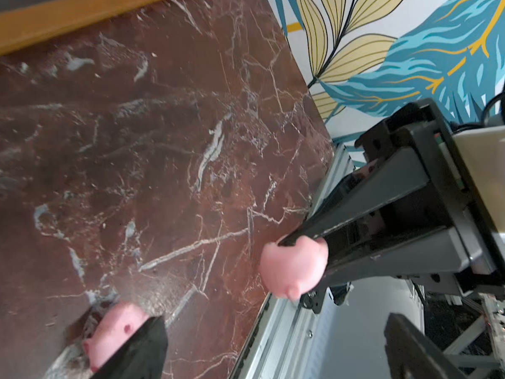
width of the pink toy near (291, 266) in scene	2.9 cm
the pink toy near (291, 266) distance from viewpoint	12.5 cm
